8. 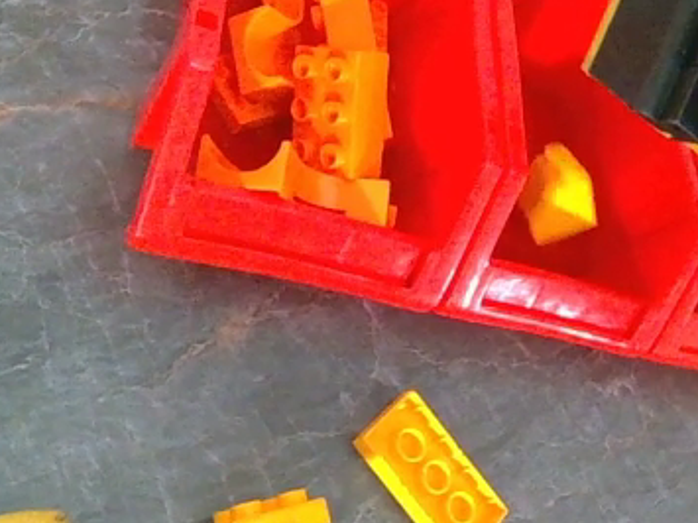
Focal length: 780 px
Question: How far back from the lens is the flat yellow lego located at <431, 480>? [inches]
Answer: 11.8

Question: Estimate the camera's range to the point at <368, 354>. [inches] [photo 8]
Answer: 12.6

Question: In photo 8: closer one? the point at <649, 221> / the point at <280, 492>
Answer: point at <280, 492>

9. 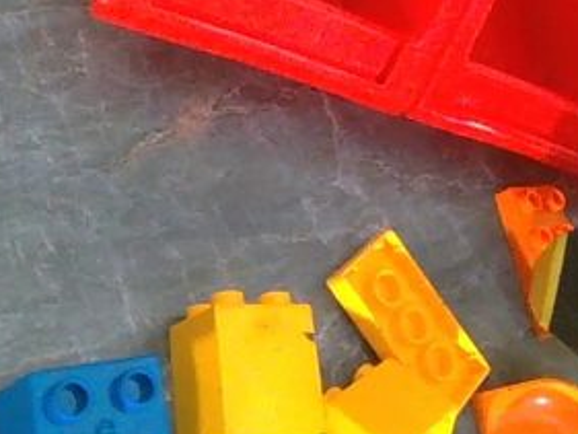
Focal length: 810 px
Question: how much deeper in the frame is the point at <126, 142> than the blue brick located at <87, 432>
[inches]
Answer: 2.8

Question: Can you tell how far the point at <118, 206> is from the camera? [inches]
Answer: 10.1

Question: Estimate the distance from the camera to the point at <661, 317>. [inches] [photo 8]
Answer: 13.7

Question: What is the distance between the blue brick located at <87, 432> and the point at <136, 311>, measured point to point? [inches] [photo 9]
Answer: 2.3

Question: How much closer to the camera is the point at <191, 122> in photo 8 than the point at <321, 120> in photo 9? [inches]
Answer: 2.6

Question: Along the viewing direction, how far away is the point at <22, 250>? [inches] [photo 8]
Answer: 10.7

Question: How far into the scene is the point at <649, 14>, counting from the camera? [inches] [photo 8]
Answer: 10.1

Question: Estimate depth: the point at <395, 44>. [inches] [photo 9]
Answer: 11.1

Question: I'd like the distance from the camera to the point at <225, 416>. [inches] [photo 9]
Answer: 8.6

